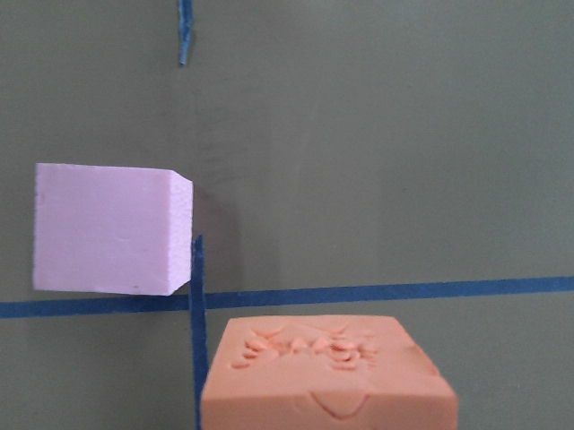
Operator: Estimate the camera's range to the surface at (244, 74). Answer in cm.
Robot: 24.8 centimeters
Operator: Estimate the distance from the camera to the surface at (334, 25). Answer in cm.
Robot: 25.1 centimeters
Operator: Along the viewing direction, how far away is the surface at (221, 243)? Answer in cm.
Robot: 24.7 centimeters
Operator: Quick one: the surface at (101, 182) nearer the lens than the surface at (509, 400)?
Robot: yes
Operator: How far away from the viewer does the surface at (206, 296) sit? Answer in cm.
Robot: 24.6 centimeters
